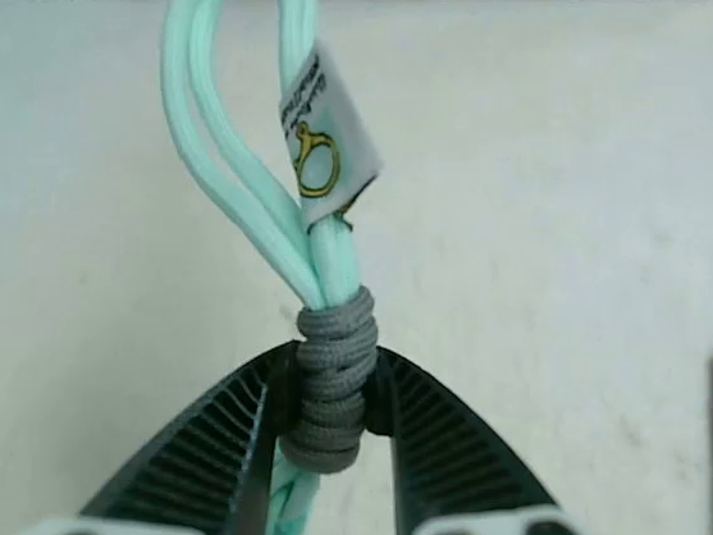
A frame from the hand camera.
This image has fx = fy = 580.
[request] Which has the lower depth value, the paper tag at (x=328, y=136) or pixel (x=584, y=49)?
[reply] the paper tag at (x=328, y=136)
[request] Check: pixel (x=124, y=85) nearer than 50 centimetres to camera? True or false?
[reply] true
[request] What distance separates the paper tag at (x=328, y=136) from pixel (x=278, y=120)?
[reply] 21.7 centimetres
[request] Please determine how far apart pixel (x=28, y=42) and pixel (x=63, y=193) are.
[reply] 11.3 centimetres
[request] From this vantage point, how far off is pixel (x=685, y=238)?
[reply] 28.2 centimetres
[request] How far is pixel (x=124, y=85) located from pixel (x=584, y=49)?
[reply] 26.2 centimetres
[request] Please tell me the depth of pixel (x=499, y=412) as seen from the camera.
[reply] 26.2 centimetres
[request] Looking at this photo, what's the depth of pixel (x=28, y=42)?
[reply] 36.1 centimetres
